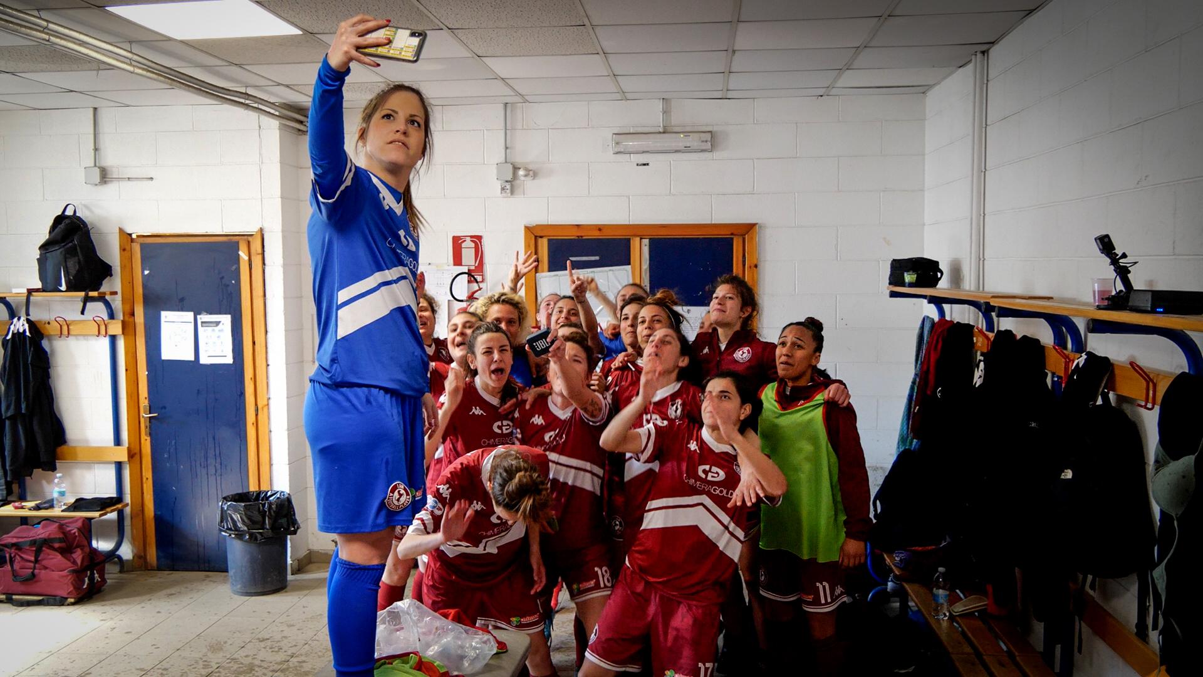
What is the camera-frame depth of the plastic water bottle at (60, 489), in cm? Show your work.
Edge pixels: (59, 472), (59, 510)
Physical size parallel to the image plane: about 23.5 cm
Size in the image = 510 - 472 = 38 px
Focal length: about 800 px
Depth = focal length * physical size / size in the image = 800 * 23.5 / 38 = 494.7 cm
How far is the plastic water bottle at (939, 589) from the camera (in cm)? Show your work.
Edge pixels: (940, 566), (940, 619)
Physical size parallel to the image plane: about 21.6 cm
Size in the image = 619 - 566 = 53 px
Depth = focal length * physical size / size in the image = 800 * 21.6 / 53 = 326.0 cm
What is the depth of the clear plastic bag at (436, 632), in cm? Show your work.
Edge pixels: (377, 624), (497, 649)
Physical size parallel to the image plane: about 34.4 cm
Size in the image = sqrt((497 - 377)^2 + (649 - 624)^2) = 123 px
Depth = focal length * physical size / size in the image = 800 * 34.4 / 123 = 223.7 cm
